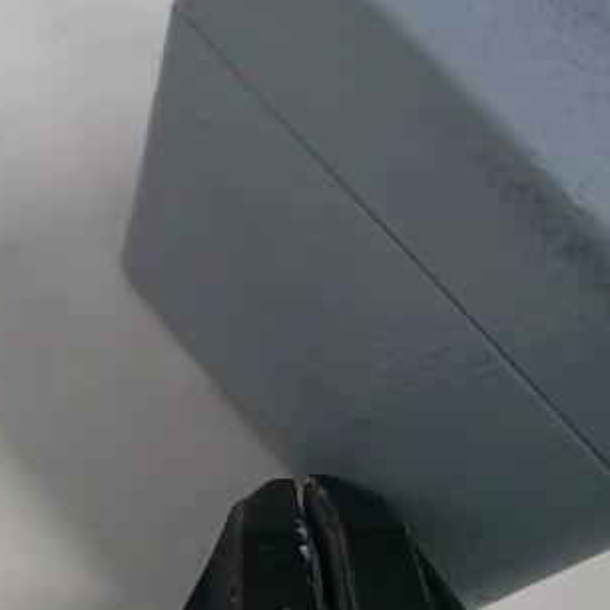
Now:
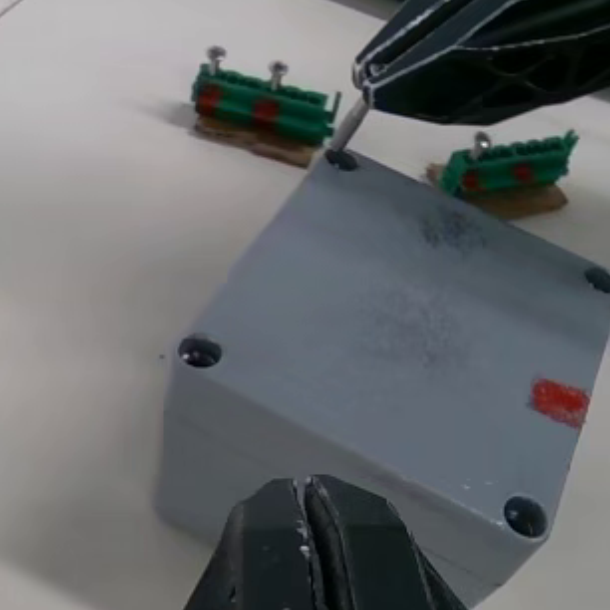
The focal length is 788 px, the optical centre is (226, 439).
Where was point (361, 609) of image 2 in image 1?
on the gripper
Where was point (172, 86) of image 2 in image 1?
out of view
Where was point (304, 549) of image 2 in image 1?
on the gripper
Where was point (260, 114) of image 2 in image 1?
out of view
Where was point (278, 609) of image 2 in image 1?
on the gripper
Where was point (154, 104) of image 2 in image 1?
out of view
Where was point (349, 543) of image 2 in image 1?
on the gripper
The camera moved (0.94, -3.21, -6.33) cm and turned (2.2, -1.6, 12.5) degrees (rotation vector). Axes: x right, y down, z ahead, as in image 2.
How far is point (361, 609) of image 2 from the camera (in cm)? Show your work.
Match in image 1: it moves with the camera, so can't triangulate
Depth by eye ~ 6.7 cm
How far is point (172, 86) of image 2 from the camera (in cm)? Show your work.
Match in image 1: out of view, so can't triangulate
Depth by eye ~ 28.2 cm
